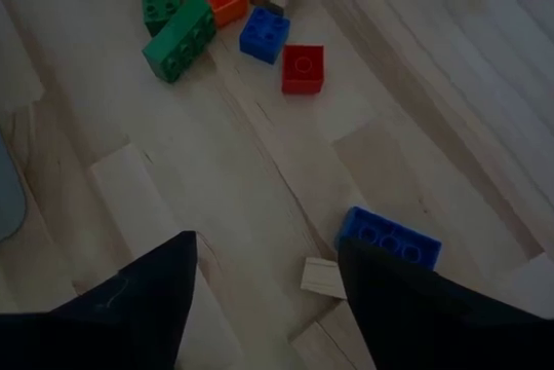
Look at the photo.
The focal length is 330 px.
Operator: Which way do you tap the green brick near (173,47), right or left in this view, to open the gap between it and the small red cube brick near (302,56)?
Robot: Left.
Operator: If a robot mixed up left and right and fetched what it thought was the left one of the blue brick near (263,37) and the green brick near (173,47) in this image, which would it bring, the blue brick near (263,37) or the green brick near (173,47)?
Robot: The blue brick.
